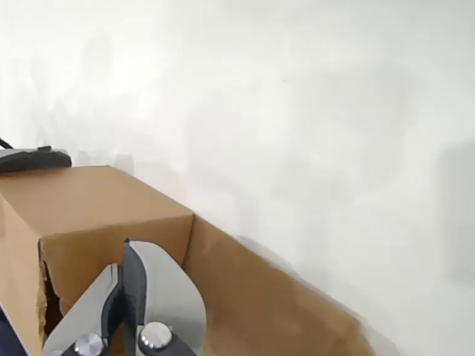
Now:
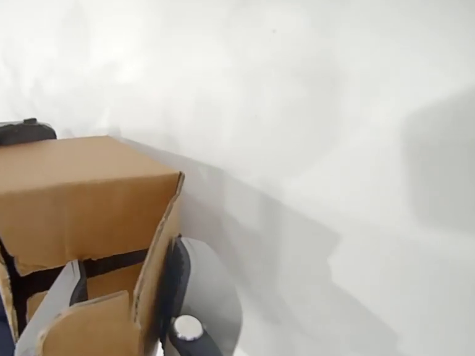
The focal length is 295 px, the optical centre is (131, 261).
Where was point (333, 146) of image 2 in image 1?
[352, 210]
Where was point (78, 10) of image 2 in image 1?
[102, 34]
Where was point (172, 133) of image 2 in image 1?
[183, 169]
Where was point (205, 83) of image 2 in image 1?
[220, 123]
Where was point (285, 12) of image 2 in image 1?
[310, 58]
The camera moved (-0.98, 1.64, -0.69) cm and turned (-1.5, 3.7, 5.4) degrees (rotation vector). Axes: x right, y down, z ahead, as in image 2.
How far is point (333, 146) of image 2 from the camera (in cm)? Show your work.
In image 1: (352, 210)
Lens distortion: too large to triangulate
Depth ≈ 10.1 cm
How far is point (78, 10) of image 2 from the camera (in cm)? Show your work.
In image 1: (102, 34)
Lens distortion: too large to triangulate
Depth ≈ 18.6 cm
